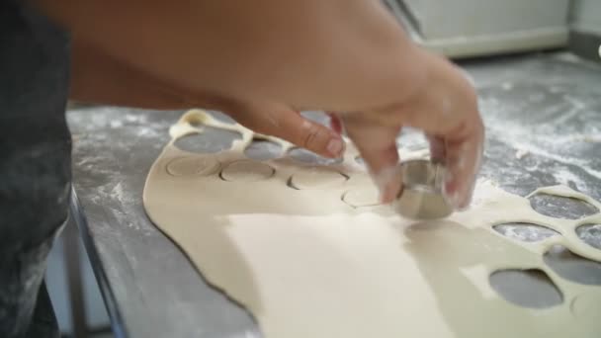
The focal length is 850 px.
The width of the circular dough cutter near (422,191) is 55 mm.
